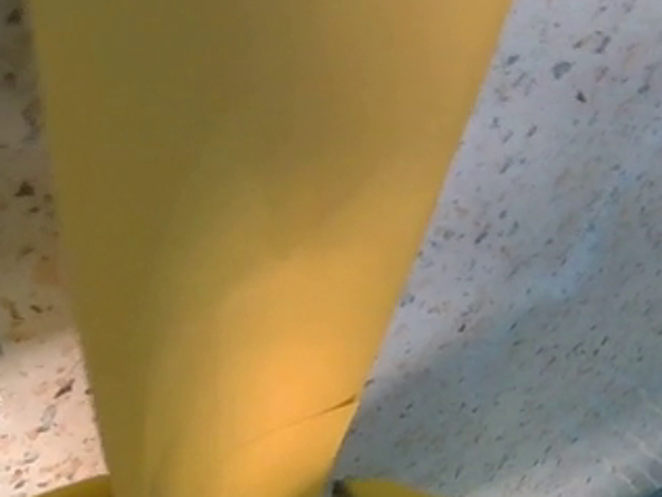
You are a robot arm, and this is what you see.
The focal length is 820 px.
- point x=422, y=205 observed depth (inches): 5.2
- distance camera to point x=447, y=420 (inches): 8.1
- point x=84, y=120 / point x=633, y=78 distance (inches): 4.5
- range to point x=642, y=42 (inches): 6.0
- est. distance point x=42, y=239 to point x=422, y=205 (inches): 2.5
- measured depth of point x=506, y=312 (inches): 7.4
